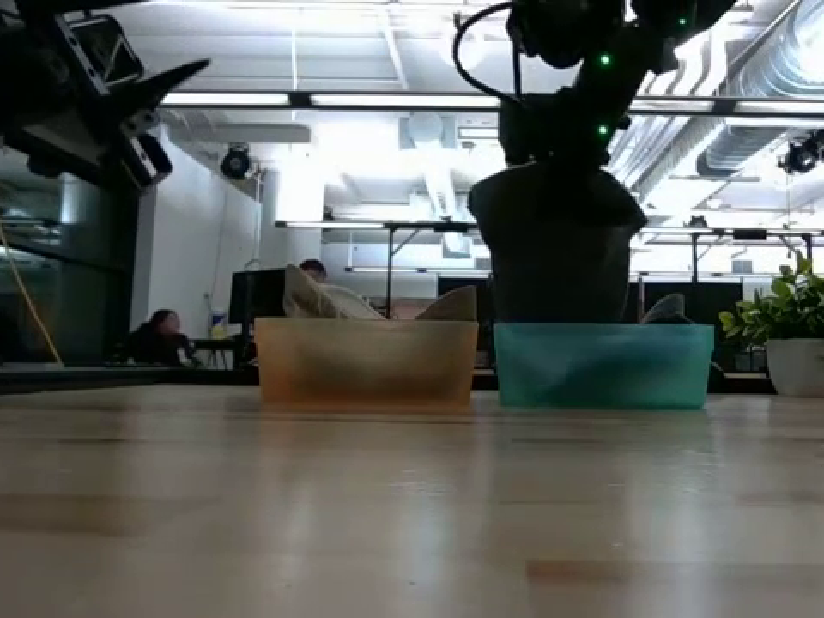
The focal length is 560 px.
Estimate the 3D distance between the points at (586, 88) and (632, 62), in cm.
4.5
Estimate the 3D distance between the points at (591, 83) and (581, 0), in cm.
7.3
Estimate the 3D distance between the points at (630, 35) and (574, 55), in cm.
5.9
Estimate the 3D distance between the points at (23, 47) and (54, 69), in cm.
1.8
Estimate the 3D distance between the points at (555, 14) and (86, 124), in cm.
37.3
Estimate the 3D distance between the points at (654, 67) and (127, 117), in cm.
39.4
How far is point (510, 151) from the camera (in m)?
0.516
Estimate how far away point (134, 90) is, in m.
0.370
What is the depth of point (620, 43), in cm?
46.3
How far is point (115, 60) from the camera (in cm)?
43.3
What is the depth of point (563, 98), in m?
0.523
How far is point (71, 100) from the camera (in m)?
0.379
